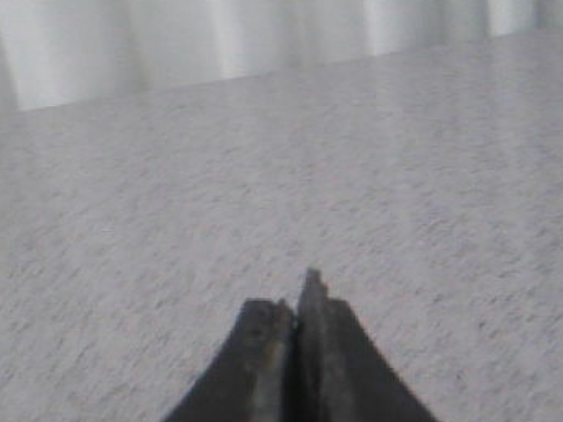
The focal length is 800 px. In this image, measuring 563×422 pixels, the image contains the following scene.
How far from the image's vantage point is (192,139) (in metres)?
0.570

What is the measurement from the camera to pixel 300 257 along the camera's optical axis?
1.255 ft

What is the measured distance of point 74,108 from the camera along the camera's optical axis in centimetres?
69.8

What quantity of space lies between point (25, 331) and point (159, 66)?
40.0 centimetres

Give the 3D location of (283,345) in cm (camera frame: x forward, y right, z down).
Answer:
(10.6, 0.0, 1.8)

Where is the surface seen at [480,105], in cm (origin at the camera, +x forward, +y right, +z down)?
(54.2, 13.6, -7.2)

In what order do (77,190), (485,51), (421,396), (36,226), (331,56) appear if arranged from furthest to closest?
(331,56) > (485,51) > (77,190) > (36,226) > (421,396)

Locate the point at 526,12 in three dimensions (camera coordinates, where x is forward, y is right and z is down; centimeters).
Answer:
(70.7, 21.9, -17.8)

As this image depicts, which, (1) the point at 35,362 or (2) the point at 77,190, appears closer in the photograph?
(1) the point at 35,362

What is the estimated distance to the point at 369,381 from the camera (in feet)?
0.306

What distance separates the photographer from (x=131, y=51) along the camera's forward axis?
714 mm

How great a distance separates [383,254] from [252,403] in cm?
28.8

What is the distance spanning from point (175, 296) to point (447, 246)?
0.416ft

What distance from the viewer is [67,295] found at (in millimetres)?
387

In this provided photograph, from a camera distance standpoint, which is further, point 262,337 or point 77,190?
point 77,190

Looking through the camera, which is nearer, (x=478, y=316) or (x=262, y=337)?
(x=262, y=337)

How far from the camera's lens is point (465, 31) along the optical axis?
724 mm

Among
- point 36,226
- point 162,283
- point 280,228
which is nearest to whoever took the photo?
point 162,283

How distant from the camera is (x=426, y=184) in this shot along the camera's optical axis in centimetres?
43.5

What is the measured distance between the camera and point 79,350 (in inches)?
13.40

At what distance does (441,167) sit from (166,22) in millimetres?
341

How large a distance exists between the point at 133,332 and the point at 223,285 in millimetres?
47

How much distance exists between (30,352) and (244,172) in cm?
19.1
